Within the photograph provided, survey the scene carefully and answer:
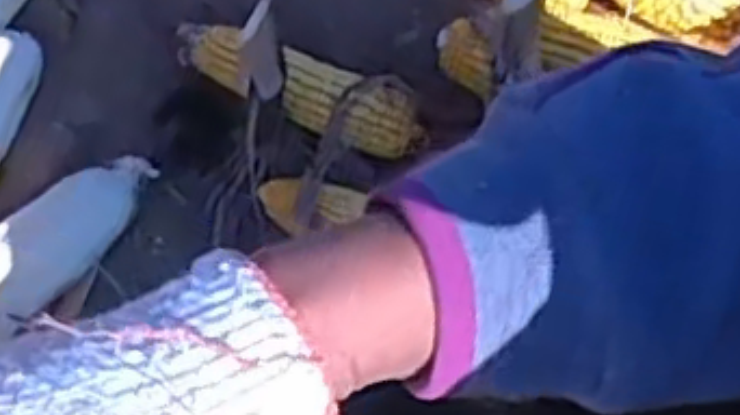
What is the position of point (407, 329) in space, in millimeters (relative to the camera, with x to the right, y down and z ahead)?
(9, 31, 315)

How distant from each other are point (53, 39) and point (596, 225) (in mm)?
659

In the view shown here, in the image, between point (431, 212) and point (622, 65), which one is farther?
point (622, 65)

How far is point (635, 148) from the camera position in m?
0.328

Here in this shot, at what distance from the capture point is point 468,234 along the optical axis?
12.24 inches

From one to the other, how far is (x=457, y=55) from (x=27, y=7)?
1.053 ft

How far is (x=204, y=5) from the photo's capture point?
913 mm

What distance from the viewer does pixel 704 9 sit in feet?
2.914

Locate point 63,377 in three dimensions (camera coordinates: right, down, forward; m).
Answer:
(-0.070, 0.039, 0.276)

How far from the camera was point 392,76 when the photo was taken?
886 mm

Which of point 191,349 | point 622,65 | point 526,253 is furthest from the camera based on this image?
point 622,65

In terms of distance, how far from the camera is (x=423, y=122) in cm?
89.1

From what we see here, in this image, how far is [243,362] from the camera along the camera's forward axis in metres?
0.286

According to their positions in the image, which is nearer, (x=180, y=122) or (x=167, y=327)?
(x=167, y=327)

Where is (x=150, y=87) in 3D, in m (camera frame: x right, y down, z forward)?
(-0.169, -0.092, 0.925)

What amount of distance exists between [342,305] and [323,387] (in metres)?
0.020

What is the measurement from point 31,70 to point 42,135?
0.053m

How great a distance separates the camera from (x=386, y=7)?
0.910 meters

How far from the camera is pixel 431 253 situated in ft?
1.025

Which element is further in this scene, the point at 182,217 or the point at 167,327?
the point at 182,217

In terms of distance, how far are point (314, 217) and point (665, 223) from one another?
53.9 cm

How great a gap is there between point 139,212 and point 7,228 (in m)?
0.107

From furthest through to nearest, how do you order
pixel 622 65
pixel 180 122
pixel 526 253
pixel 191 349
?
pixel 180 122 > pixel 622 65 > pixel 526 253 > pixel 191 349
